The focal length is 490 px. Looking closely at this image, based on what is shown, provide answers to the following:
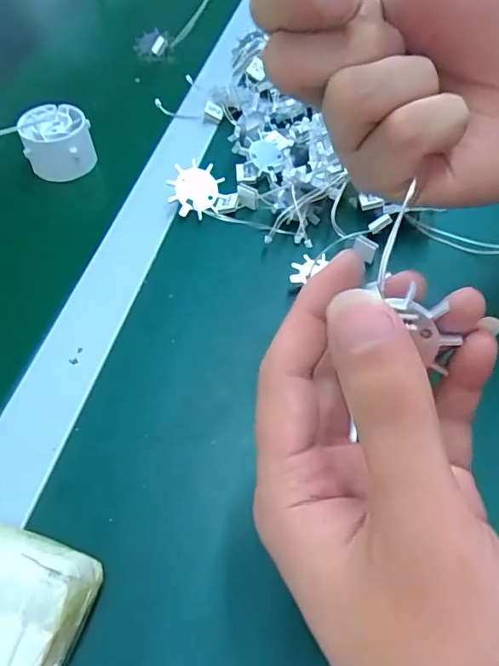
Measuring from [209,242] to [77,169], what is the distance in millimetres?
131

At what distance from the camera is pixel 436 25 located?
0.164 metres

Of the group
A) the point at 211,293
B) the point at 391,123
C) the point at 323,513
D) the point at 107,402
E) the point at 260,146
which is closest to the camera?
the point at 323,513

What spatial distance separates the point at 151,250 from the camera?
33.0cm

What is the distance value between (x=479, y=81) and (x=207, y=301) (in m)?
0.190

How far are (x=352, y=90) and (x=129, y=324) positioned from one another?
0.623 ft

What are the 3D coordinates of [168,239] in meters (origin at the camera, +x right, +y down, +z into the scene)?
(-0.055, -0.063, 0.332)

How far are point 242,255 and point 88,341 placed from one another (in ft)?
0.378

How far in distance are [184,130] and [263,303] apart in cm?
18.9

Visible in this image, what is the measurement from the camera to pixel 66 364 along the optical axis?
28.0 cm

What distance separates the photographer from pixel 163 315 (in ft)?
1.000

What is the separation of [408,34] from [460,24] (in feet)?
0.061

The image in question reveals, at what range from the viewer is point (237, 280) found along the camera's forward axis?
32.3 centimetres

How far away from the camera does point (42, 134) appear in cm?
36.0

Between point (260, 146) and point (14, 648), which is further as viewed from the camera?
point (260, 146)

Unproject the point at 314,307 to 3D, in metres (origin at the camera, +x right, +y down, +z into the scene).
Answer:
(0.021, -0.008, 0.158)

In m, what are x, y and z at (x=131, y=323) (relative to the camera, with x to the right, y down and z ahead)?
(-0.072, -0.006, 0.298)

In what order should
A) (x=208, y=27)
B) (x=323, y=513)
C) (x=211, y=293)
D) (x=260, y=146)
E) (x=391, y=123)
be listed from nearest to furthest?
(x=323, y=513)
(x=391, y=123)
(x=211, y=293)
(x=260, y=146)
(x=208, y=27)

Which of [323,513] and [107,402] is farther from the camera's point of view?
[107,402]

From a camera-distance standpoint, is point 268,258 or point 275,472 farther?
point 268,258

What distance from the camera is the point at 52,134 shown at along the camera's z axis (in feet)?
1.191

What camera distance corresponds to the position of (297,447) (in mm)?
153

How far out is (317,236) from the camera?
0.340 m
